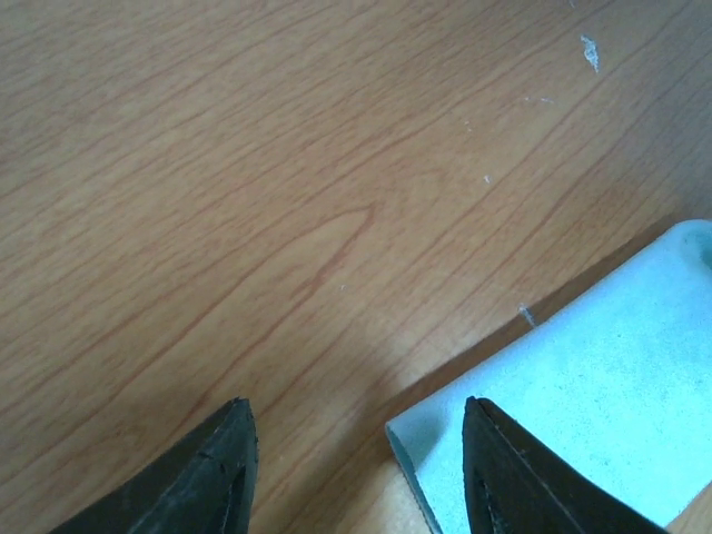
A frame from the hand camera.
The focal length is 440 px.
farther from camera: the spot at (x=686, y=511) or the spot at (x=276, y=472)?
the spot at (x=686, y=511)
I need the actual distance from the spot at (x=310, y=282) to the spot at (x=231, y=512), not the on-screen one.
about 5 cm
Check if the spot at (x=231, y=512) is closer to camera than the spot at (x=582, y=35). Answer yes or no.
yes
